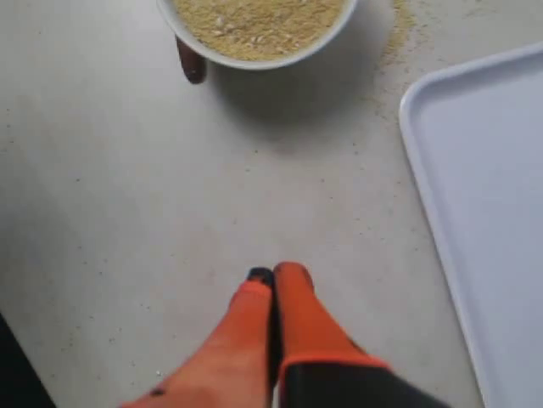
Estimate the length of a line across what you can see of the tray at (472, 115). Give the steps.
Physical size: about 18.7 cm
Edges: (471, 62), (471, 357)
Size in pixels = 357 - 62 = 295 px
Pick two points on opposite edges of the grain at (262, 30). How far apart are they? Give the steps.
Physical size: about 8.3 cm
Edges: (189, 30), (327, 30)
Size in pixels = 327 - 189 = 138 px
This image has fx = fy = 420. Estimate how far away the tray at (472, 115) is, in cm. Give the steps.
Distance from the camera = focal length * physical size / size in pixels = 420 * 18.7 / 295 = 26.6 cm
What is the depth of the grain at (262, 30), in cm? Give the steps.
Distance from the camera = focal length * physical size / size in pixels = 420 * 8.3 / 138 = 25.3 cm
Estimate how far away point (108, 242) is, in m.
0.294
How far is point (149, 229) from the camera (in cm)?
29.2
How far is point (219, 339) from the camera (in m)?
0.080
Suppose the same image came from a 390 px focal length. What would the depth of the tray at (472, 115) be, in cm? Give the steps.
Distance from the camera = focal length * physical size / size in pixels = 390 * 18.7 / 295 = 24.7 cm
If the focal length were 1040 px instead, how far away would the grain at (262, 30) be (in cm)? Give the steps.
Distance from the camera = focal length * physical size / size in pixels = 1040 * 8.3 / 138 = 62.6 cm
